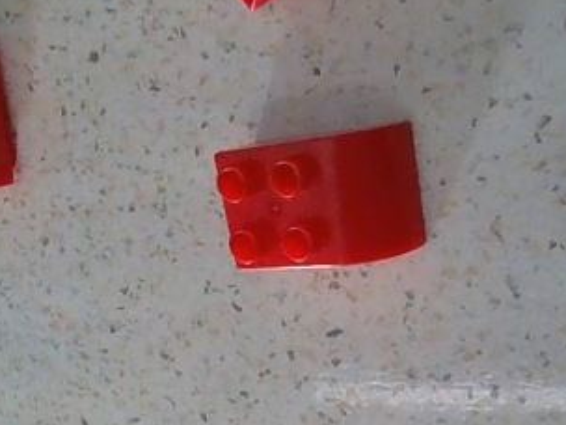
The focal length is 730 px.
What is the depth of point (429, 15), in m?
0.17
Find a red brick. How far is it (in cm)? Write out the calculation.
Position in the image: (321, 196)
Edge pixels: (225, 218), (420, 187)
Apparent size = √((420 − 225)² + (218 − 187)²) = 197 px
True size ≈ 5.1 cm
Depth = focal length × true size ÷ apparent size = 730 × 5.1 ÷ 197 = 18.9 cm
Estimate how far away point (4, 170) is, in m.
0.24
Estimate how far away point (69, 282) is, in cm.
26.0
